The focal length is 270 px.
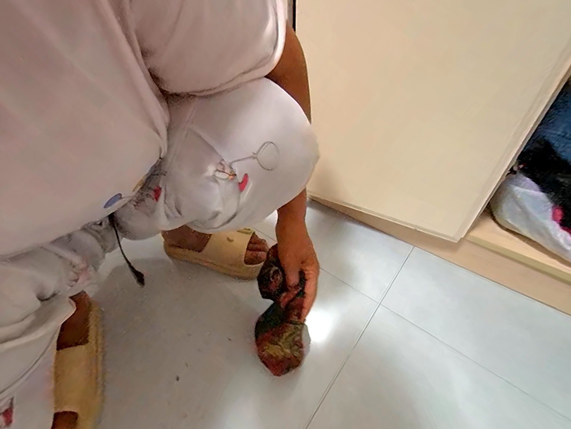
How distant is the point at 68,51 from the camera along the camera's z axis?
15.2cm

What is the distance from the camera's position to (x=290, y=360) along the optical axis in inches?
16.13

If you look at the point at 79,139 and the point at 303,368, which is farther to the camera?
the point at 303,368

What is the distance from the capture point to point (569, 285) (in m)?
0.488

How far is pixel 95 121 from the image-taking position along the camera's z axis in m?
0.181

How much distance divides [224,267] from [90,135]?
17.23 inches

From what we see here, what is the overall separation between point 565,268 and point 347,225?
0.406 metres

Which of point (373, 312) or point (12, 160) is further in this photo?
point (373, 312)

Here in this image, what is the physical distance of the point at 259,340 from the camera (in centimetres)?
42.3

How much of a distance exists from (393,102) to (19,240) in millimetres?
497

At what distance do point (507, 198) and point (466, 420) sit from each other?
1.267 feet

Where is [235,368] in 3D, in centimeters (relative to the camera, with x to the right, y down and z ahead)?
(-8.5, 26.2, 46.1)

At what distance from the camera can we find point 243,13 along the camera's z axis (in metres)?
0.225

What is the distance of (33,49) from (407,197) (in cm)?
55.8

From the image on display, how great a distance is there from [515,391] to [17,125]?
0.665 meters

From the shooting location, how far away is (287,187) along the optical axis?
27.5 cm

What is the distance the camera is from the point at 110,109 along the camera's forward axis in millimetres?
184

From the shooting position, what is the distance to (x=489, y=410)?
0.420 m

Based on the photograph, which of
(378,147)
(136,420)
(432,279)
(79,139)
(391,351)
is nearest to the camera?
(79,139)

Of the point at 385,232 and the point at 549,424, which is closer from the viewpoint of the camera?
the point at 549,424

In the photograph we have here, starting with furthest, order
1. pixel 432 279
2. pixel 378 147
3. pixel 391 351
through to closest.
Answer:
1. pixel 432 279
2. pixel 378 147
3. pixel 391 351

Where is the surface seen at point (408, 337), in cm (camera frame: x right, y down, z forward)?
(22.4, 22.6, 49.7)

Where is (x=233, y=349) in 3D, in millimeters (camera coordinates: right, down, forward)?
(-93, 240, 483)
